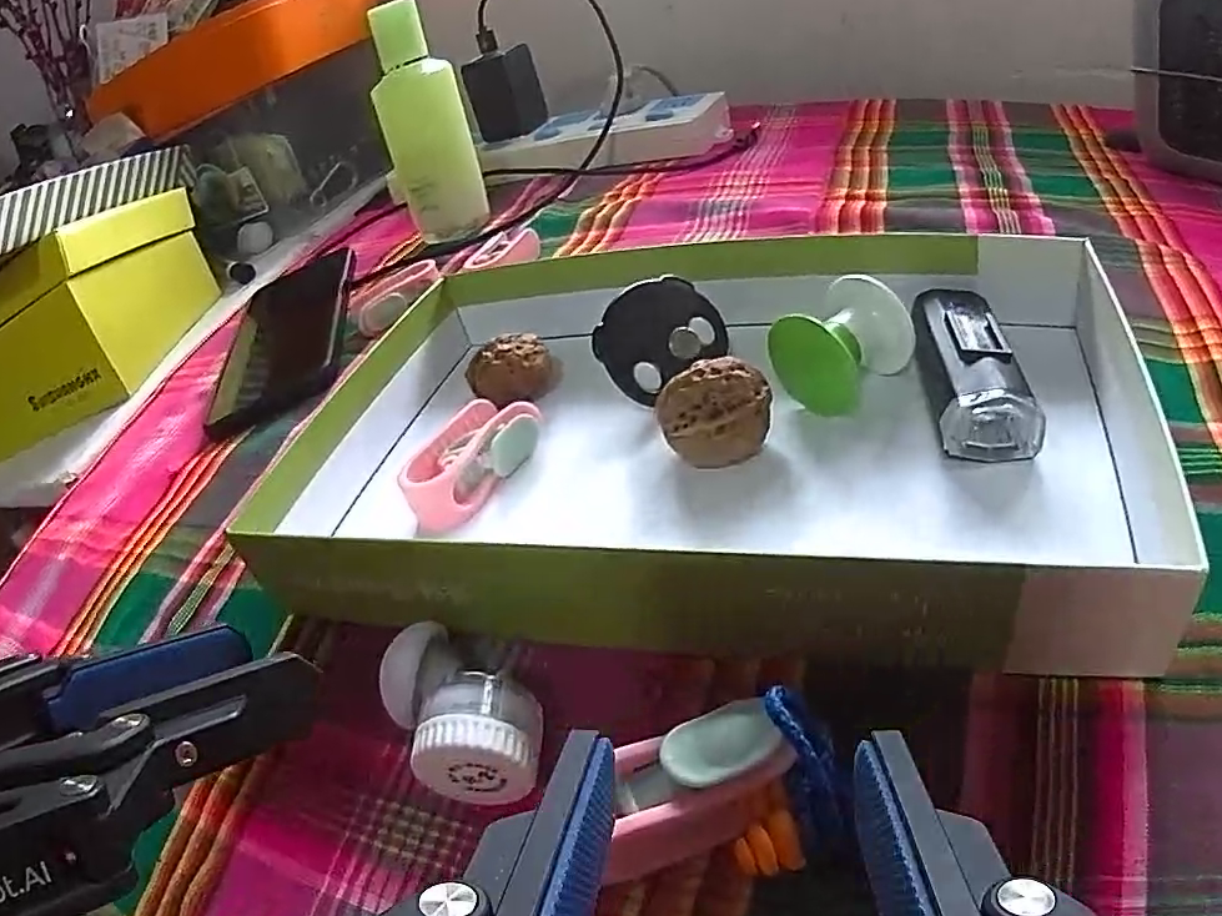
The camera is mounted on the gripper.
Question: Suppose a detector swapped the horizontal pixel positions of the walnut at pixel x=715, y=408 and the pink clip at pixel x=458, y=471, with x growing rightward. Would the x-value it gives the pink clip at pixel x=458, y=471 be too large or too small?
Answer: too large

Question: Which is horizontally closer to the image's left edge, the pink clip at pixel x=458, y=471 or the walnut at pixel x=715, y=408?
Answer: the pink clip

Question: If the camera panned left, would the box at pixel x=1047, y=565's distance from the centre of the view grow?
Answer: yes

